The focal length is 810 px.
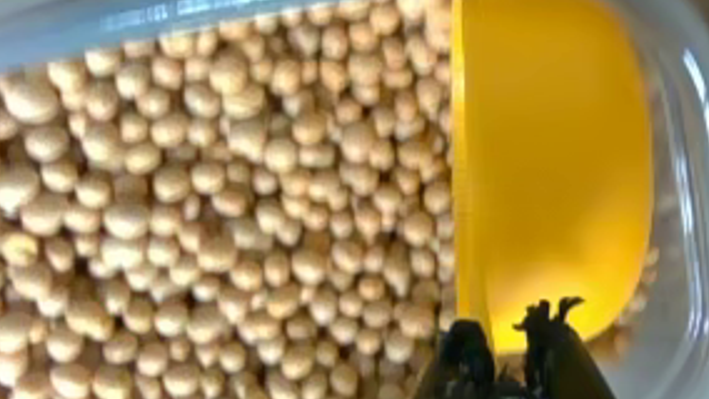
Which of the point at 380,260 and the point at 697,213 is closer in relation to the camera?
the point at 697,213

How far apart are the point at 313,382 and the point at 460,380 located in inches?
3.98

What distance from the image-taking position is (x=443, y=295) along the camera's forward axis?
0.177 meters

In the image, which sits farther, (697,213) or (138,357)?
(138,357)

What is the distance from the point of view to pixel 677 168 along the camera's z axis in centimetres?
13.8

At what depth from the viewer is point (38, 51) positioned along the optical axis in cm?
13.7

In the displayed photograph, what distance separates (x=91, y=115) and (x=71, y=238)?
0.026m

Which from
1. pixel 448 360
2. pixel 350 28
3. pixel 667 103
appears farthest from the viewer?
pixel 350 28

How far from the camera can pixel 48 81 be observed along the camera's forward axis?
15.2 cm

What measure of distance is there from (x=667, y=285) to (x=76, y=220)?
11.5 centimetres

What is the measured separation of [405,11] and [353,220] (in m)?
0.047

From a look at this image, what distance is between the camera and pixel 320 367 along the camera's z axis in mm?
182

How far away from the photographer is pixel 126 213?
16.1cm

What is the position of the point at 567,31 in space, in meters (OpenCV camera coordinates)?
(0.039, -0.030, 0.140)

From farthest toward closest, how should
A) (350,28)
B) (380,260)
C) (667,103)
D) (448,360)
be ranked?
1. (380,260)
2. (350,28)
3. (667,103)
4. (448,360)

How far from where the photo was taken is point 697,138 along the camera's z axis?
130mm

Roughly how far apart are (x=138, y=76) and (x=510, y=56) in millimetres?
67

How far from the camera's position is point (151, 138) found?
0.160 meters

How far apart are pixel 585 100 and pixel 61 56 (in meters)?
0.089

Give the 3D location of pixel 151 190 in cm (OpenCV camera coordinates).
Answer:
(-3.8, -0.2, 16.3)

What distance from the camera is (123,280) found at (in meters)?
0.171

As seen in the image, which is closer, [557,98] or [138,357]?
[557,98]

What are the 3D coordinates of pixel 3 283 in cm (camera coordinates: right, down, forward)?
(-6.3, 1.5, 16.5)
